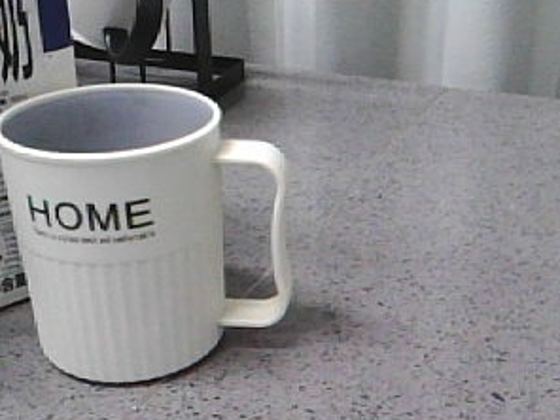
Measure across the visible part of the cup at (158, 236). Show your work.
Physical size: about 11.7 cm
Opposite edges: (125, 83), (188, 368)
Apparent size = sqrt((188 - 125)^2 + (368 - 83)^2) = 292 px
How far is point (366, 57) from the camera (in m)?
0.749
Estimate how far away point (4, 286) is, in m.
0.404
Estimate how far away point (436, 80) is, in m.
0.737
